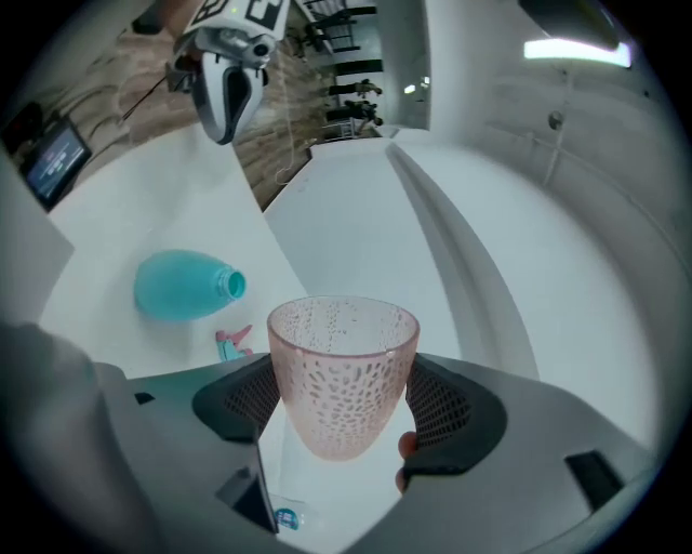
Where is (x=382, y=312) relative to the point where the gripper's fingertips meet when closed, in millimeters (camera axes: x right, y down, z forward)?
(31, -30, -6)

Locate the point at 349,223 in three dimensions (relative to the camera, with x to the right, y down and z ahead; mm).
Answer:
(35, -344, 1056)

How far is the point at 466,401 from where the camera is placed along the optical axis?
0.041 meters

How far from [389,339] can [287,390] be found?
6.6 centimetres

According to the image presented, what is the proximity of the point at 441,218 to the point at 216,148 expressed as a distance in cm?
114.9

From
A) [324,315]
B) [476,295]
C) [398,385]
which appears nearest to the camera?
[398,385]

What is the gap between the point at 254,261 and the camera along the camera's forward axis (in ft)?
1.119

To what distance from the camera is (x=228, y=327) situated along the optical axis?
0.254 metres

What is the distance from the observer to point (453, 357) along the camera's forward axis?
1.515 feet

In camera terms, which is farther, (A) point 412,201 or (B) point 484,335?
(A) point 412,201

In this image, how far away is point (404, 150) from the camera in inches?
68.30

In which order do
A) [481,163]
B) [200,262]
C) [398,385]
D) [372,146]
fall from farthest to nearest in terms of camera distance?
[372,146] → [481,163] → [200,262] → [398,385]

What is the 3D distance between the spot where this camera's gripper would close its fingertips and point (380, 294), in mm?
590

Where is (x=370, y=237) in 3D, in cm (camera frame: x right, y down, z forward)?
(15.0, -21.9, 93.0)

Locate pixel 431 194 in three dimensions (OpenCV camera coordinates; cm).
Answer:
(66.4, -61.6, 108.5)

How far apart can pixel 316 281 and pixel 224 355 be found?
554 millimetres

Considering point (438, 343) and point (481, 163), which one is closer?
point (438, 343)

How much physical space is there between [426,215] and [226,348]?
120.6 centimetres

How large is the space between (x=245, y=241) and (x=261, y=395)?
32.6cm

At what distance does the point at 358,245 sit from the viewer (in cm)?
89.8

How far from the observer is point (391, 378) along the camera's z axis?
62 millimetres

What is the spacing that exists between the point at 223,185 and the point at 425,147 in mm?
2756

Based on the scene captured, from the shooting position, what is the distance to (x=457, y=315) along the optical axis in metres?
0.555

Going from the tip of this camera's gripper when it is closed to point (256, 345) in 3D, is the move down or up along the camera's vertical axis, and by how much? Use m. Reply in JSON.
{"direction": "down", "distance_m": 0.105}

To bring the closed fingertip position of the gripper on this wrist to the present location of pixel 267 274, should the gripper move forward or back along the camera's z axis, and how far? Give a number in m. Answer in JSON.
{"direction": "forward", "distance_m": 0.283}

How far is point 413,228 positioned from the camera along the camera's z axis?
3.064ft

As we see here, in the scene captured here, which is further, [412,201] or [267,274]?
[412,201]
